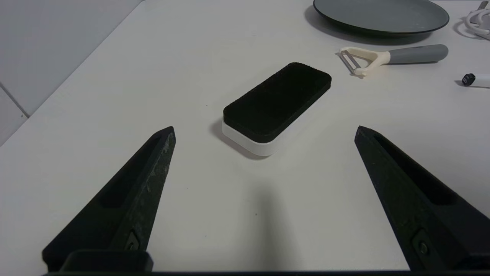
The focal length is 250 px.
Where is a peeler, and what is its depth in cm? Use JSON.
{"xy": [431, 53], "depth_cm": 32.9}
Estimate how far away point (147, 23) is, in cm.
44.3
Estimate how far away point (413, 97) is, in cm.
28.9
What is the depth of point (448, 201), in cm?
7.5
